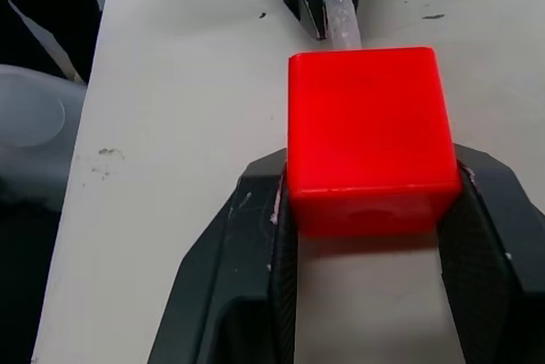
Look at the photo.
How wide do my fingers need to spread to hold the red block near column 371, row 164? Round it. 3 cm
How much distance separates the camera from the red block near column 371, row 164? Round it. 8 cm
